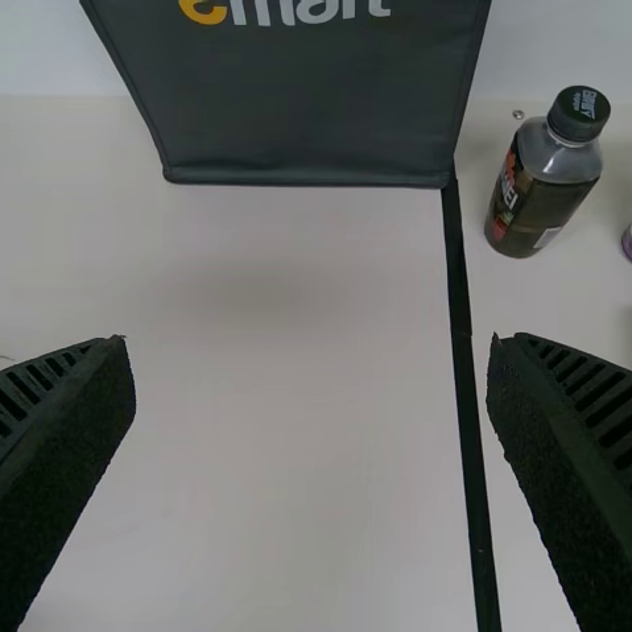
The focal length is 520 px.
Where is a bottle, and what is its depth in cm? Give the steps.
Position in the image: (541, 178)
Opposite edges: (505, 155), (591, 189)
Apparent size = sqrt((591 - 505)^2 + (189 - 155)^2) = 92 px
Actual size: about 7.3 cm
Distance from the camera = focal length * actual size / apparent size = 520 * 7.3 / 92 = 41.3 cm
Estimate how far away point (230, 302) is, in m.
0.485
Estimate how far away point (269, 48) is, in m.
0.402
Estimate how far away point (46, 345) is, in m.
0.465
